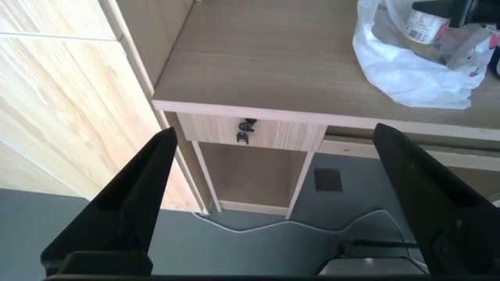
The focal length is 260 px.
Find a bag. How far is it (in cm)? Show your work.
Pixel: (419, 82)
Edges: (355, 32), (482, 80)
Size in pixels = √((482 - 355)² + (80 - 32)²) = 136 px
Physical size ≈ 21.7 cm
Distance from the camera = focal length × physical size / size in pixels = 260 × 21.7 / 136 = 41.5 cm
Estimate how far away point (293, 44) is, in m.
0.53
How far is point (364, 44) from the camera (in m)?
0.43
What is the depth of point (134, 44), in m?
0.39
